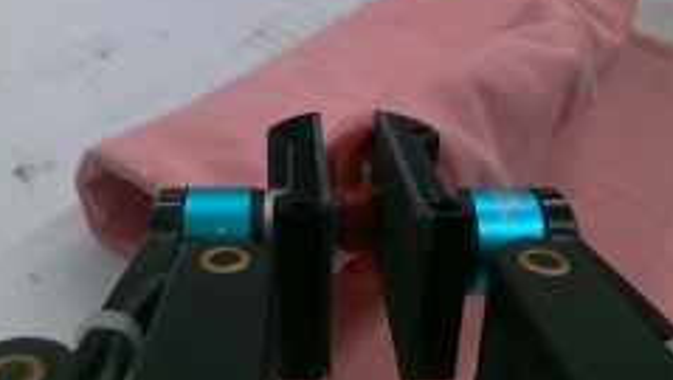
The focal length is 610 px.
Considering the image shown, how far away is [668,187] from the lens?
27.7cm

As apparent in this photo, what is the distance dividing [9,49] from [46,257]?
0.112 meters

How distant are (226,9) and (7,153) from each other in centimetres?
14.0

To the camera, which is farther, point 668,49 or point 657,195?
point 668,49

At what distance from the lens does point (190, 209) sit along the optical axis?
0.284ft

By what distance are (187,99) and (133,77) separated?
0.99 inches

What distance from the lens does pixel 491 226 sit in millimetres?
86

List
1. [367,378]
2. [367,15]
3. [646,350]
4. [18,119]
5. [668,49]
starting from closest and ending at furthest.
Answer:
[646,350], [367,378], [18,119], [367,15], [668,49]

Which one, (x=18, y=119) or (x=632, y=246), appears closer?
(x=18, y=119)

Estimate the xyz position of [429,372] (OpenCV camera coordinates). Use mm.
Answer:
(13, 25, 88)

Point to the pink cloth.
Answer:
[598,105]

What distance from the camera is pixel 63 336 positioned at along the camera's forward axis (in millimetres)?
160

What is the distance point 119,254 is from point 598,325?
5.81 inches

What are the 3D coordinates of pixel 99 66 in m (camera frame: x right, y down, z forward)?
(-0.098, -0.051, 0.245)

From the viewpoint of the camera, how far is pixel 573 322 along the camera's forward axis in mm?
65

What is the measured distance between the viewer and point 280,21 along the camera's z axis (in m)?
0.305

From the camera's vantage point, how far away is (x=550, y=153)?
0.900ft

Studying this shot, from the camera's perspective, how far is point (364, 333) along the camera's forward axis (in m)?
0.182
